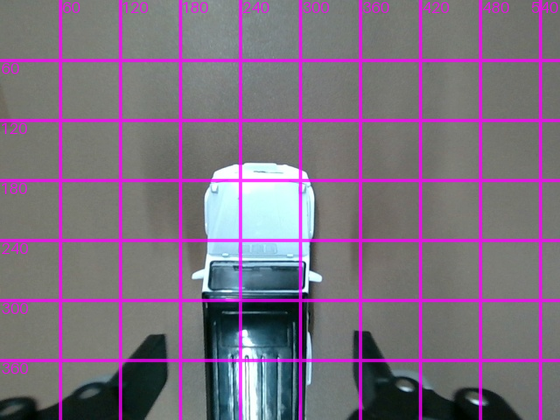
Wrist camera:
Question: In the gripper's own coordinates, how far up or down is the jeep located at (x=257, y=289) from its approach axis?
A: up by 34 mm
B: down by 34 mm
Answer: A

